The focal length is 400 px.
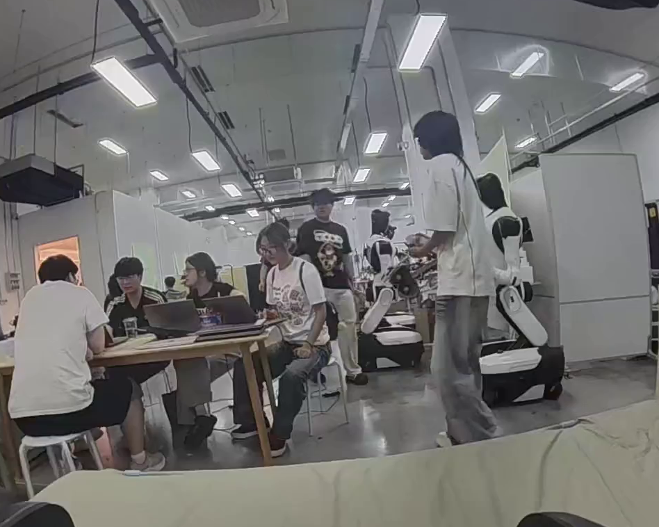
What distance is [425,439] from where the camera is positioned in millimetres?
2028

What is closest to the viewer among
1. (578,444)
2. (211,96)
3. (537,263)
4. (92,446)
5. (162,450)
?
(578,444)

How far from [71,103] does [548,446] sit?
26.656 feet

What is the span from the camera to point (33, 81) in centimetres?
446.1

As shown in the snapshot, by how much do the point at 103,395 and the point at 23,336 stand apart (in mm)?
459

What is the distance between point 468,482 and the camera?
0.772 m

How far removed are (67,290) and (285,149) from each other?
760.6cm

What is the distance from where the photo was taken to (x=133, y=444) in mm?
1726

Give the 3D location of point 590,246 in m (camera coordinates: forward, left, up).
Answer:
(2.811, -2.123, 0.209)

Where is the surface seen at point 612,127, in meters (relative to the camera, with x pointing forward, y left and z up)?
(6.555, -5.748, 2.957)

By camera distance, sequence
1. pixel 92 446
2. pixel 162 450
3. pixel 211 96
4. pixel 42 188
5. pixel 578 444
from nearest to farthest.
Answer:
pixel 578 444 < pixel 92 446 < pixel 162 450 < pixel 42 188 < pixel 211 96

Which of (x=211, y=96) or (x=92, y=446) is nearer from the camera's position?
(x=92, y=446)

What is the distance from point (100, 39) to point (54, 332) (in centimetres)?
457.6

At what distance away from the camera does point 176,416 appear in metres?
2.397

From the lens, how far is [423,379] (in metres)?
3.256

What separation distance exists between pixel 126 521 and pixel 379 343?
121.41 inches

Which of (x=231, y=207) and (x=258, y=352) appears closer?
(x=258, y=352)

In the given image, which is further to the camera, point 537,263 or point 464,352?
point 537,263

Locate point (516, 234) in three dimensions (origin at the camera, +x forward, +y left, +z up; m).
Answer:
(2.341, -1.174, 0.209)

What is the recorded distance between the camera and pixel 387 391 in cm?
300.2

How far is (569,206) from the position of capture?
9.318 ft

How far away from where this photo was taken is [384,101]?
22.752ft

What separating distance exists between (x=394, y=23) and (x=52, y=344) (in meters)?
6.429
